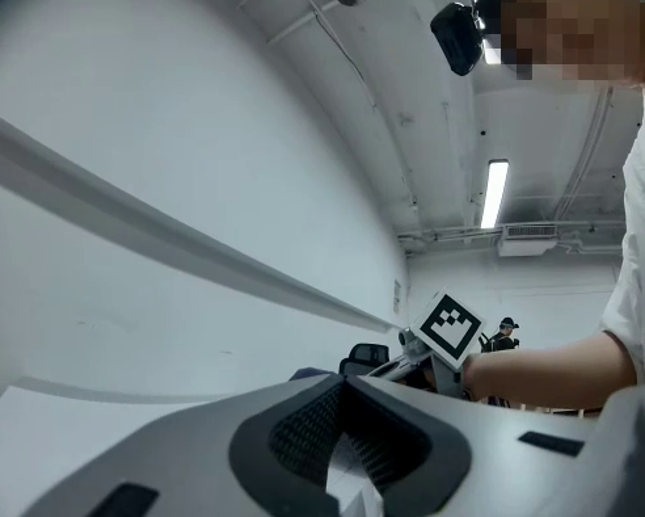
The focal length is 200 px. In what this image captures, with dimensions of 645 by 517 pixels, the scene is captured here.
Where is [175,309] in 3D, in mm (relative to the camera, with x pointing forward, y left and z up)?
(780, 670, -209)

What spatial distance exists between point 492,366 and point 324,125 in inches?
83.10

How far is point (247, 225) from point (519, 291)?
13.519 feet

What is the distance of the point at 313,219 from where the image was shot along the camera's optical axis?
4.804 feet

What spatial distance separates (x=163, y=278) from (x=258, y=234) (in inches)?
20.16

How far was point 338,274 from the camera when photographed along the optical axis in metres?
1.659

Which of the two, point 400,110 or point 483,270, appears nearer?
point 400,110

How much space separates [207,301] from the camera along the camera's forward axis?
0.914 meters

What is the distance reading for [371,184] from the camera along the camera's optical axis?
252.7 cm

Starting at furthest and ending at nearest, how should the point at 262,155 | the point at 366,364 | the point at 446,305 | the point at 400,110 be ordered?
the point at 400,110 → the point at 366,364 → the point at 262,155 → the point at 446,305

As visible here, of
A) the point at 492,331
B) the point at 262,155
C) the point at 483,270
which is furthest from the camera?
the point at 483,270

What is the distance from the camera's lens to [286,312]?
1324mm

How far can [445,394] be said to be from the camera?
148 mm

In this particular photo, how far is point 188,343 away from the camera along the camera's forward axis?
2.599 ft

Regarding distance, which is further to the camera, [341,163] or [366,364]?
[341,163]

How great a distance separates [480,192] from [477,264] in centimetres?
147.1

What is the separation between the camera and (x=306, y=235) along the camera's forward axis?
1.375 meters

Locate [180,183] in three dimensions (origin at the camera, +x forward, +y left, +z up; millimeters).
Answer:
(742, 600, 327)

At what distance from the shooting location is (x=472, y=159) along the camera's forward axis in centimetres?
184.3

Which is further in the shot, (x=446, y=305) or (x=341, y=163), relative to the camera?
(x=341, y=163)

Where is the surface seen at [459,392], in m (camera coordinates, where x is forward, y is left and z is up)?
(0.145, -0.137, -0.134)

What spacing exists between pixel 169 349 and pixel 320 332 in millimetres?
1115

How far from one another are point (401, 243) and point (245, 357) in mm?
3255
